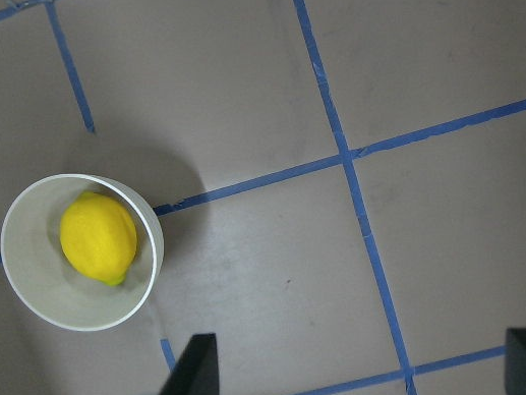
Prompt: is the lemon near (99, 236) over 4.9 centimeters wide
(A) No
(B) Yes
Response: B

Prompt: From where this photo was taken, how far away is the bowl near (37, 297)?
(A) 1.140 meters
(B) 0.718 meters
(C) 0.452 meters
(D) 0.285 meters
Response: C

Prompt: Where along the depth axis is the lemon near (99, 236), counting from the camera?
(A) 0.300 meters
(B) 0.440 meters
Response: B

